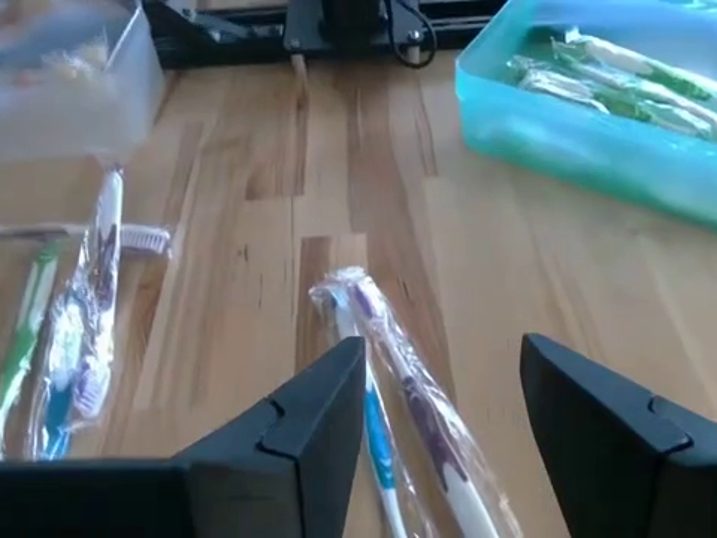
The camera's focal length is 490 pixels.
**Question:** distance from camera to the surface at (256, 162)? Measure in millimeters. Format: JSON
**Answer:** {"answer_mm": 386}

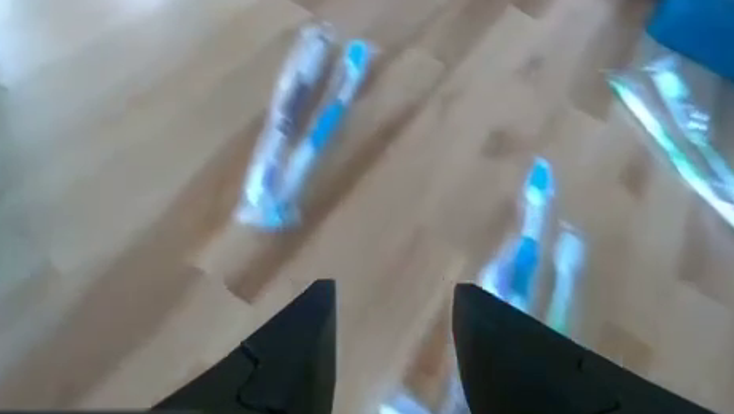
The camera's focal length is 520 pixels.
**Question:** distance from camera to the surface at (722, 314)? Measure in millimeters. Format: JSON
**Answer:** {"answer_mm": 370}

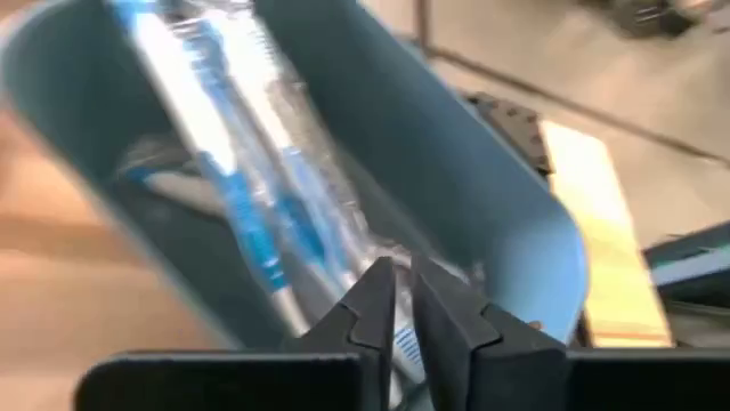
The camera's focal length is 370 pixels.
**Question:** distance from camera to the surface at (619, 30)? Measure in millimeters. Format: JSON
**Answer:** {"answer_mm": 3138}

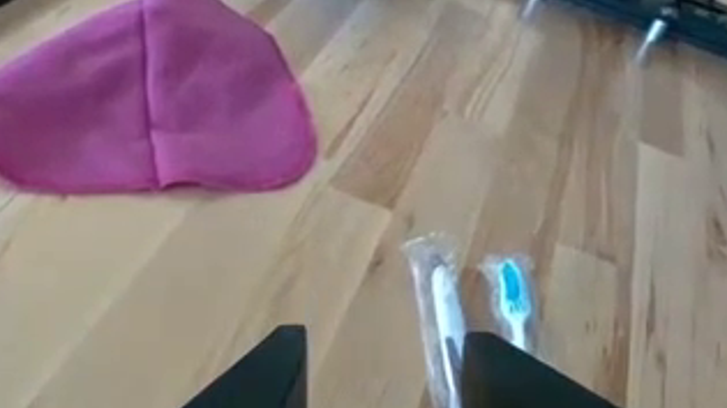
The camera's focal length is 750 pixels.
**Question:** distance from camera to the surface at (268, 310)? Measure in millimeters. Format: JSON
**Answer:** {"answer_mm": 328}

